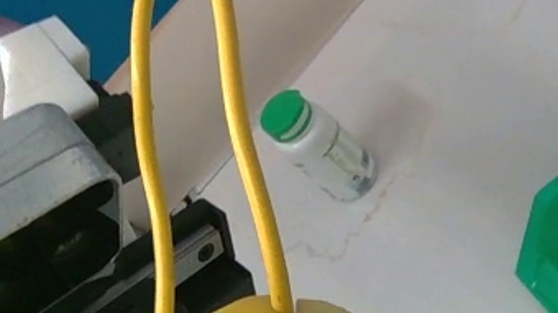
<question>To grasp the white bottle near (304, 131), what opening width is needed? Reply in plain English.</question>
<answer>roughly 4.6 cm</answer>
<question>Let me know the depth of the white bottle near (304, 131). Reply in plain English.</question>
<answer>It's about 48.5 cm away.</answer>
